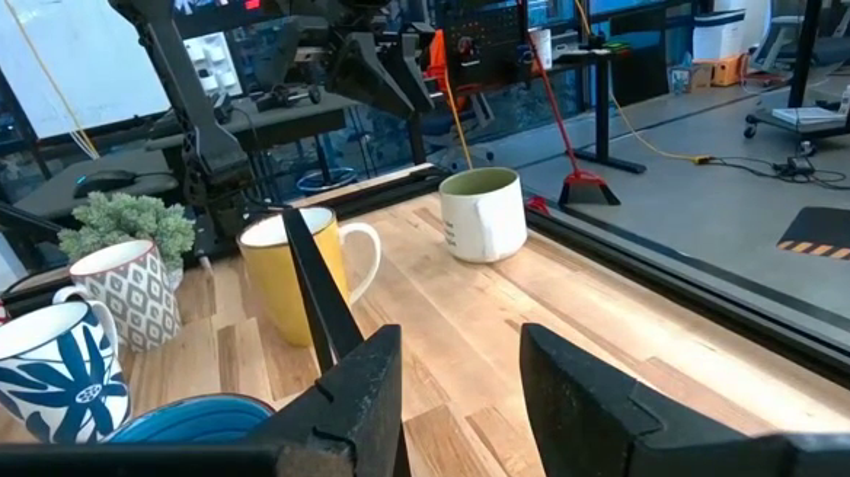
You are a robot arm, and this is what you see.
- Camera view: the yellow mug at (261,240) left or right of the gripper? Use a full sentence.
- Measured against the claw, the yellow mug at (261,240) lies left.
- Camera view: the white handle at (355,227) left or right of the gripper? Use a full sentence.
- Measured against the claw, the white handle at (355,227) lies left.
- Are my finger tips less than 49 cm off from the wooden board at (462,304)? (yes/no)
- Yes.
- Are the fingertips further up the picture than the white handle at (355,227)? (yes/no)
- No.
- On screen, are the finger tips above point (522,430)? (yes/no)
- Yes.
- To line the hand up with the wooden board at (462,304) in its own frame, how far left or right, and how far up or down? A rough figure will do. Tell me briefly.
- You'd move 3 cm right and 16 cm down.
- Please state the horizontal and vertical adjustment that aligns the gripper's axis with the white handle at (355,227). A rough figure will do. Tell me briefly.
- Shift 8 cm left and 8 cm down.
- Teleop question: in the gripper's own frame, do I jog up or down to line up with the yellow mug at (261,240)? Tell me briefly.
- Go down.
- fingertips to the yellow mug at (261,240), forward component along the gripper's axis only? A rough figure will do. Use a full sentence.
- The approach depth from the fingertips to the yellow mug at (261,240) is about 32 cm.
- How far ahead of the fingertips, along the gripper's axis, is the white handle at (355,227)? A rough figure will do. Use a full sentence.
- The approach-axis offset between the TCP and the white handle at (355,227) is 35 cm.
